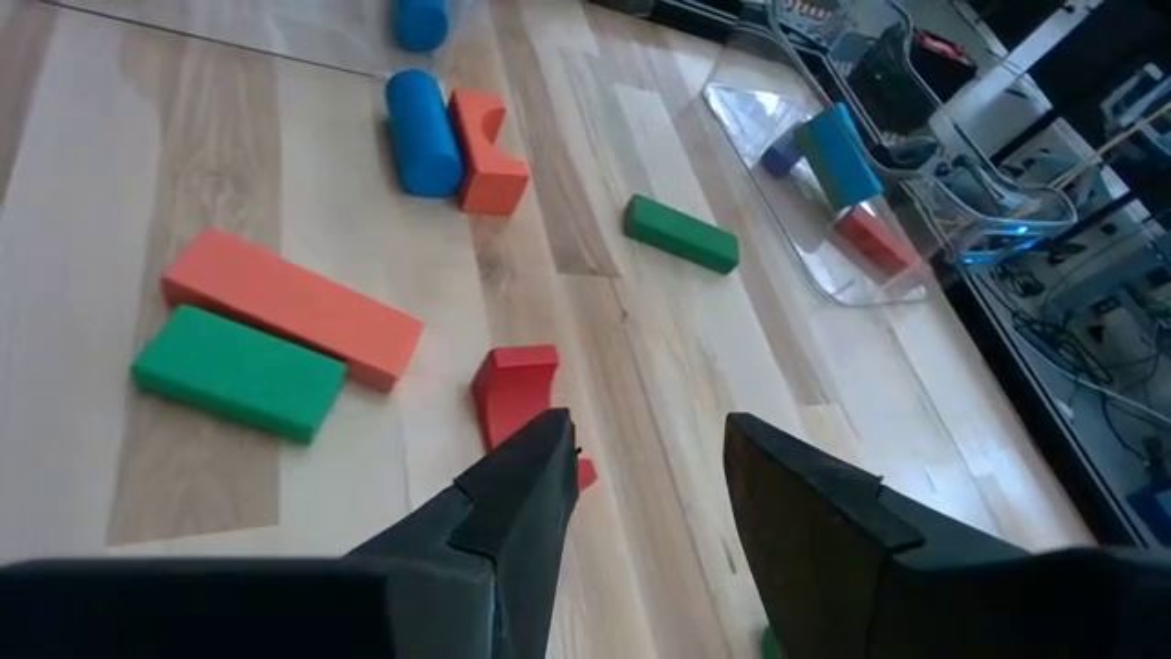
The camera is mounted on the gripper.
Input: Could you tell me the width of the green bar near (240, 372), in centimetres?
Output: 3.2 centimetres
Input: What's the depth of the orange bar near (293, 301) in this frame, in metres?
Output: 0.227 metres
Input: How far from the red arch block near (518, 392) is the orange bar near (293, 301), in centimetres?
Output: 9.4 centimetres
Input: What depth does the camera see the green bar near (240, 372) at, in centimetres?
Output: 20.5 centimetres
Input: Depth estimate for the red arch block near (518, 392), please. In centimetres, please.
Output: 24.6 centimetres
